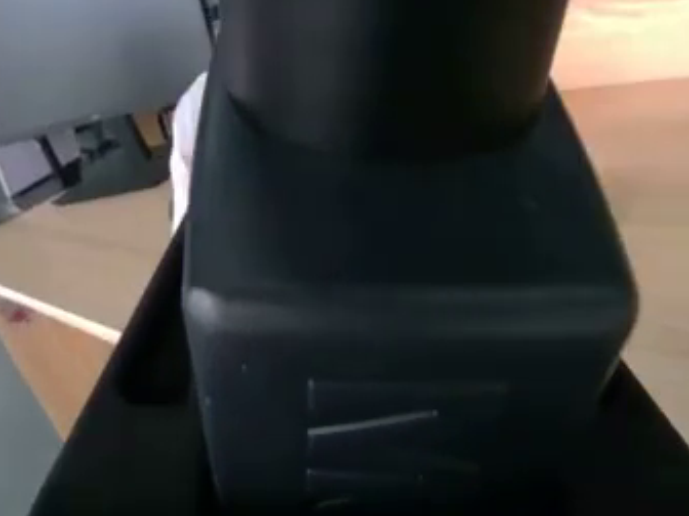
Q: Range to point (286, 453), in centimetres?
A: 6.6 centimetres
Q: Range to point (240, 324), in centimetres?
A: 5.4 centimetres
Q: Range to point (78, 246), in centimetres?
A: 88.0 centimetres
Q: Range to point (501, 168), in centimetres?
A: 6.3 centimetres
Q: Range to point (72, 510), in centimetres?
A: 6.7 centimetres
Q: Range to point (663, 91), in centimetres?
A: 62.2 centimetres
